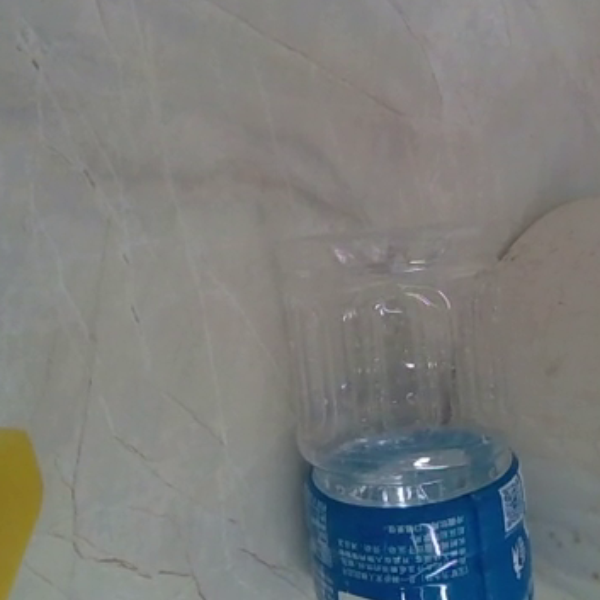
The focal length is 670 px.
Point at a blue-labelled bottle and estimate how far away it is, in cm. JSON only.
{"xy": [415, 485], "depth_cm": 17.6}
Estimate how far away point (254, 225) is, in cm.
20.9
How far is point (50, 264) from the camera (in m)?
0.172
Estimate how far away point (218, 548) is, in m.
0.193
